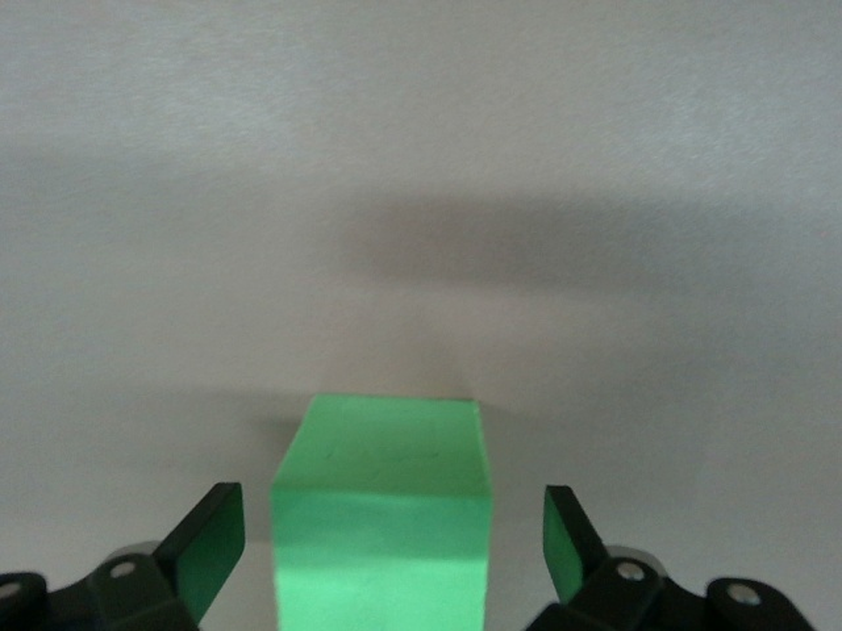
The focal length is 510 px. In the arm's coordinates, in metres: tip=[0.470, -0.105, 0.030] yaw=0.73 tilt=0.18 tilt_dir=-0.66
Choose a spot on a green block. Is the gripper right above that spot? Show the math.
Green block: at (382, 526)
Where the gripper would land: (393, 513)
Gap right in the image ≈ -0.002 m
Gap up in the image ≈ 0.011 m (measured parallel to the ground, though from here the point appears below the landing spot)
Image right, in the arm's axes = (cos(yaw), sin(yaw)) = (cos(0.73), sin(0.73)) = (0.745, 0.667)
Image up, in the arm's axes = (-sin(yaw), cos(yaw)) = (-0.667, 0.745)
Move = gap right × image right + gap up × image up = -0.002 × (0.745, 0.667) + 0.011 × (-0.667, 0.745) = (-0.009, 0.007) m
Target = tip + move = (0.470, -0.105) + (-0.009, 0.007) = (0.461, -0.098) m
Length of the move = √((-0.009)² + 0.007²) = 0.011 m
Lined up (within 0.02 m)? 0.011 < 0.02, so yes
